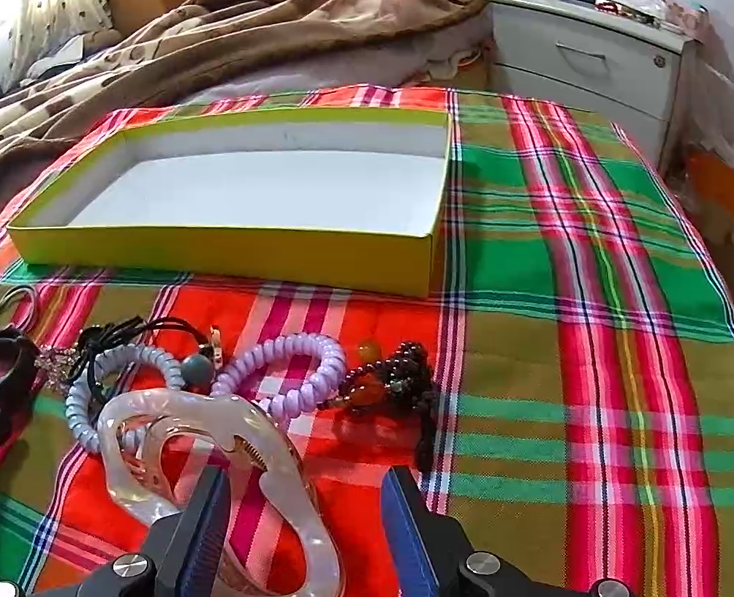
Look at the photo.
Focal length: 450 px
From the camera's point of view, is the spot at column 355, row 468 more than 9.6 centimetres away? Yes.
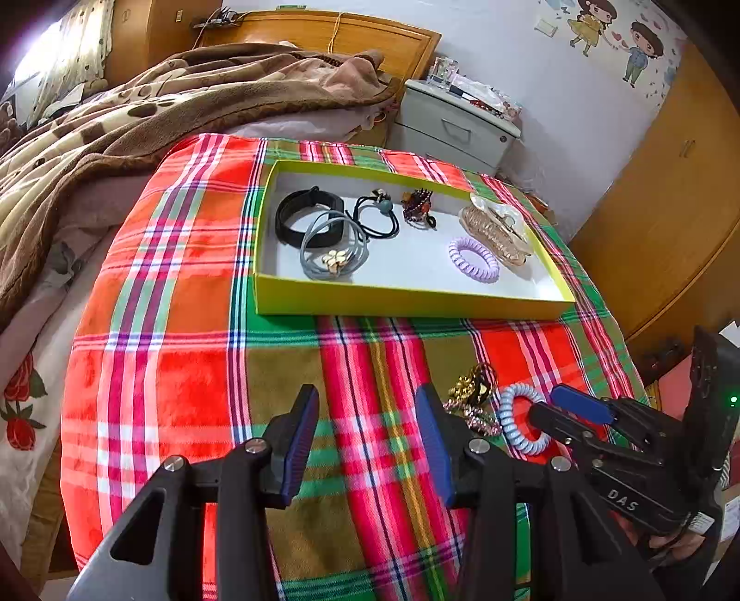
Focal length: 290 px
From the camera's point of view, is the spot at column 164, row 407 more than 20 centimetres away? No.
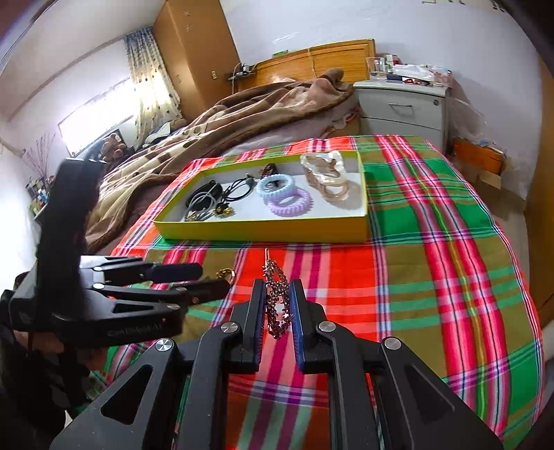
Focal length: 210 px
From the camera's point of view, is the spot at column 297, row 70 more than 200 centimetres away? No.
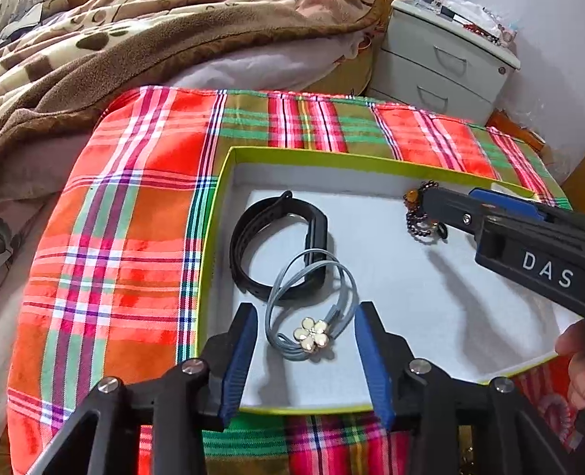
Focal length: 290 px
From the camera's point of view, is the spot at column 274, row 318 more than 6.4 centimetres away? Yes.
